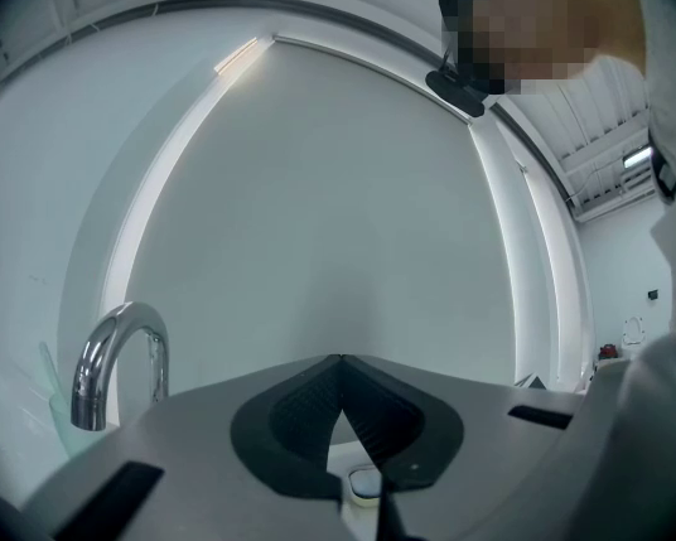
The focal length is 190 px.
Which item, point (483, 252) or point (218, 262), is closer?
point (218, 262)

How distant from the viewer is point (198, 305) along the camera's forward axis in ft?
1.227

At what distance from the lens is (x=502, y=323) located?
0.729 meters

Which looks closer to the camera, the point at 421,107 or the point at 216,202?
the point at 216,202

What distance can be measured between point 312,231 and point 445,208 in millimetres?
593

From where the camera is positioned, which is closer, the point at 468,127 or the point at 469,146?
the point at 469,146

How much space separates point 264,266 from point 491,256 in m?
0.998

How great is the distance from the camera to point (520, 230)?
0.802 metres

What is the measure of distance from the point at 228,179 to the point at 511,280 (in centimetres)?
135.9

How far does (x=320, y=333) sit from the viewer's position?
0.455 meters

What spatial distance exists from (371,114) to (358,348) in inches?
37.72

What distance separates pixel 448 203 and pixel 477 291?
15.94 inches

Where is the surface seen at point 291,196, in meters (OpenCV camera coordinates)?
(-0.131, -0.208, 0.505)

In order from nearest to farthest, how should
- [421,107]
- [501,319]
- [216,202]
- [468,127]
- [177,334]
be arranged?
[177,334] < [216,202] < [501,319] < [421,107] < [468,127]

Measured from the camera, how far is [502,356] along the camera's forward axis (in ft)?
2.295

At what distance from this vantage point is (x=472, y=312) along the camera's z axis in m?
0.652

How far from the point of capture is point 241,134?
0.492 meters

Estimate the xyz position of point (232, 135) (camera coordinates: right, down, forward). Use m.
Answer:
(-0.340, -0.423, 0.482)

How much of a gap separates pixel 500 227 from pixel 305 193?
43.96 inches

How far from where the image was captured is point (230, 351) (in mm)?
378

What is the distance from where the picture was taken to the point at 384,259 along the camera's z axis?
0.558 meters

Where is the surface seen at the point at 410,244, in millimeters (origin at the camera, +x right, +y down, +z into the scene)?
(242, -88, 605)

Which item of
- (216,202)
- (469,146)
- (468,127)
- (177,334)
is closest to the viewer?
(177,334)
